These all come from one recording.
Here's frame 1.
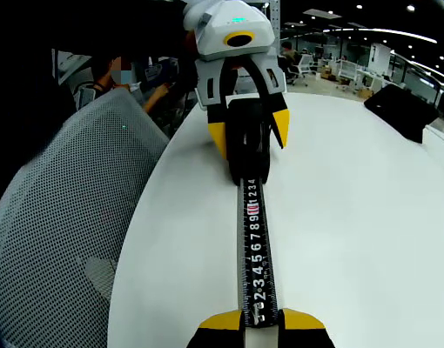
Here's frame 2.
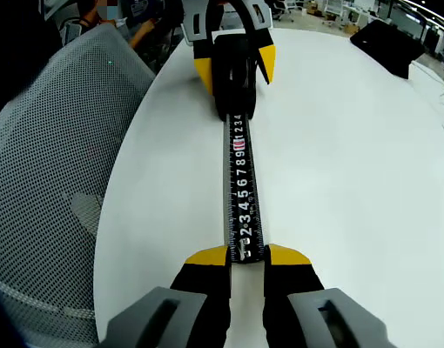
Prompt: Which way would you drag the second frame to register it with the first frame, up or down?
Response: down

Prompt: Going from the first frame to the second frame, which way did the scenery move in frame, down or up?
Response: up

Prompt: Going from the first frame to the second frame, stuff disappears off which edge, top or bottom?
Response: top

